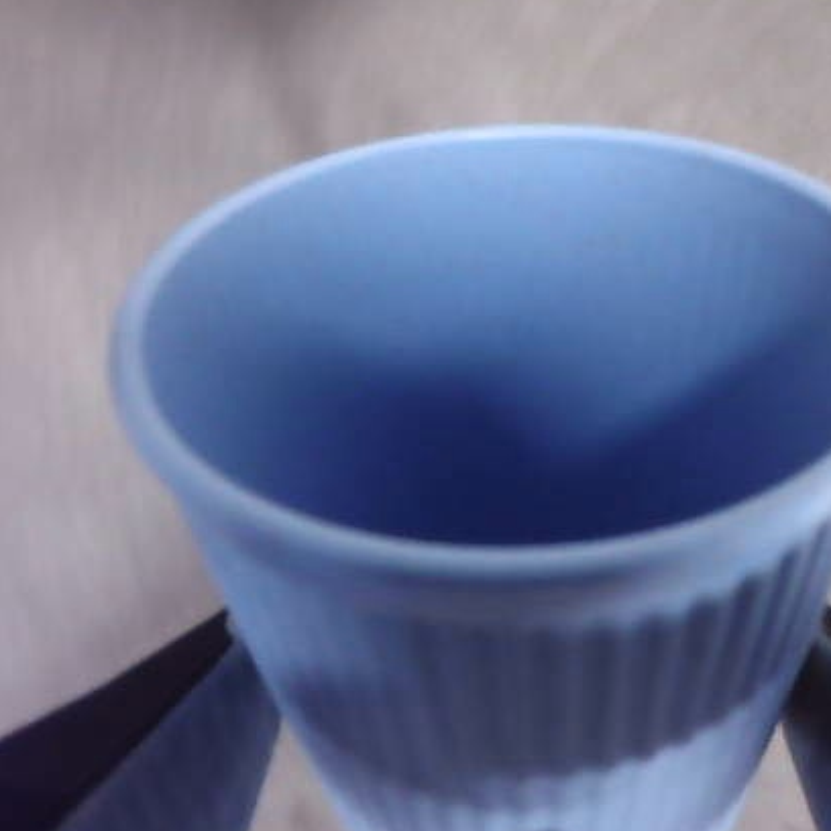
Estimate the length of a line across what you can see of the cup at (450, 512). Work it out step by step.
True size: about 8.2 cm
Edges: (326, 789), (623, 130)
Size in the image = sqrt((623 - 326)^2 + (789 - 130)^2) = 723 px
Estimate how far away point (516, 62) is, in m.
0.26
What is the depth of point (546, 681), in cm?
6.7
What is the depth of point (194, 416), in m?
0.09
